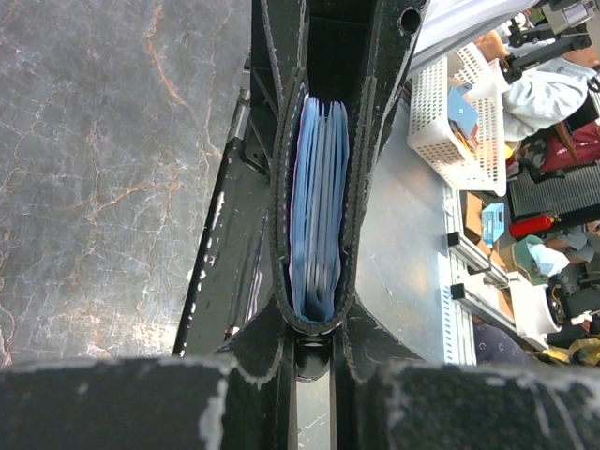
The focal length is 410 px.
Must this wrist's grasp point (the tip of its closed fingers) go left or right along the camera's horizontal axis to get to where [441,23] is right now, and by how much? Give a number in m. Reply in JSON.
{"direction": "right", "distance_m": 0.137}

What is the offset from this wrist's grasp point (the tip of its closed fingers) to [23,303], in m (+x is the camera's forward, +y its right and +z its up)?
(0.135, -0.194, -0.034)

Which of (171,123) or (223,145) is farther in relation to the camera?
(223,145)

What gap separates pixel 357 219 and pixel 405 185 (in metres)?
0.679

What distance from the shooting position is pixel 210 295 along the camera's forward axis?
1.275 ft

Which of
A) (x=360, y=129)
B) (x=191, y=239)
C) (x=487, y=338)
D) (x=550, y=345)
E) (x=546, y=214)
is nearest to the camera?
(x=360, y=129)

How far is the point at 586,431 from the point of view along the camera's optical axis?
30mm

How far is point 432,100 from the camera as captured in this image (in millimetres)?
763

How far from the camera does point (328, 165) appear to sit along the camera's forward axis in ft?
0.334

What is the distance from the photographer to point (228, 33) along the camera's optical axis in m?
0.521

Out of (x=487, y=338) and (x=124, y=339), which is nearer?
(x=124, y=339)

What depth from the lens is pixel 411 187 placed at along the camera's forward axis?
0.760m

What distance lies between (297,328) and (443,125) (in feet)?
2.308

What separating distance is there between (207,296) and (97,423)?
0.364 metres

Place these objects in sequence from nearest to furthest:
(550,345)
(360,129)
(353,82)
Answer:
(360,129)
(353,82)
(550,345)

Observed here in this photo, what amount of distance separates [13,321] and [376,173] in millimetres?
535

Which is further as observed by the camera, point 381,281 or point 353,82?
point 381,281

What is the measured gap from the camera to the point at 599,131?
3.372 metres

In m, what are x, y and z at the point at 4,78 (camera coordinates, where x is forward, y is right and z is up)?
(0.318, -0.225, 0.112)

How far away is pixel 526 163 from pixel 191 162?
3866 mm

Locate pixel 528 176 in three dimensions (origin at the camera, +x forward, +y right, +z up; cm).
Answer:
(404.7, 235.5, 49.9)

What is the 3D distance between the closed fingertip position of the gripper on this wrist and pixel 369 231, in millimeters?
474

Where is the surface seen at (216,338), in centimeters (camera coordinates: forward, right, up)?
(37.9, -7.7, -10.6)

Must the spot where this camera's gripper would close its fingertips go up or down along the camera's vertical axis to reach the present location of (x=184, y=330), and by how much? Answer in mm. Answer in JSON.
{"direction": "down", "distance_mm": 73}

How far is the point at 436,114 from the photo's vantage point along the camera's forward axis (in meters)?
0.738

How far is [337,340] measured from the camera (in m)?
0.086

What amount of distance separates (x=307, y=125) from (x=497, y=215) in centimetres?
296.1
